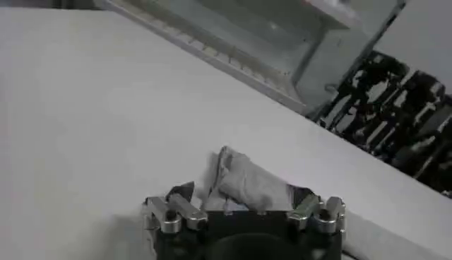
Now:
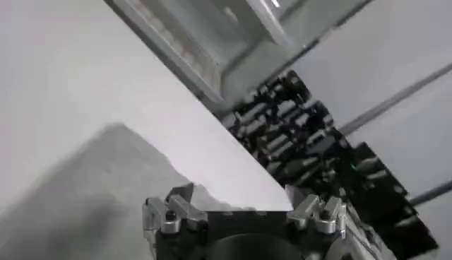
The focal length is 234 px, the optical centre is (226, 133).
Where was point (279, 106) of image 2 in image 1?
[368, 93]
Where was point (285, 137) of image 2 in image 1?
[386, 124]
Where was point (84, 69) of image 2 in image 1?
[203, 112]
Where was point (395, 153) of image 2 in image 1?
out of view
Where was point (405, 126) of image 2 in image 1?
out of view
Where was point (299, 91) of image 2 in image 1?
[390, 68]
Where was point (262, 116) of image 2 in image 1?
[352, 109]
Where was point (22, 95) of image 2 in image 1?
[178, 148]
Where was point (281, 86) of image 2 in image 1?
[363, 71]
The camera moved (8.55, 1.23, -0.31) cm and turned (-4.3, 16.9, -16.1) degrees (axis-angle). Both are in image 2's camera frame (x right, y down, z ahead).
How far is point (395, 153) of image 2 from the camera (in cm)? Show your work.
Same point in image 1: out of view, so can't triangulate
Depth by eye ≈ 205.8 cm
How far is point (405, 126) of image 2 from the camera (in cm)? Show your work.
Same point in image 1: out of view, so can't triangulate
Depth by eye ≈ 191.4 cm
